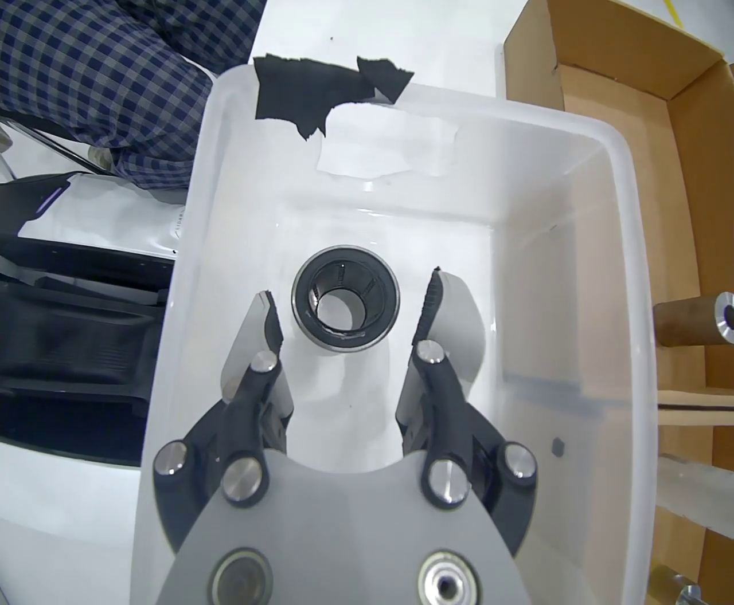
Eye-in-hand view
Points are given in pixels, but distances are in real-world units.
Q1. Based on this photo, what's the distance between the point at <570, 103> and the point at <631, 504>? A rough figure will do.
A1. 0.32 meters.

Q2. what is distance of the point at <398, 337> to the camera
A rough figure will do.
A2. 0.20 meters.

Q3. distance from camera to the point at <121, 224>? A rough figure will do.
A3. 0.43 meters.

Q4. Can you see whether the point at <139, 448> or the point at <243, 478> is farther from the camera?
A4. The point at <139, 448>.

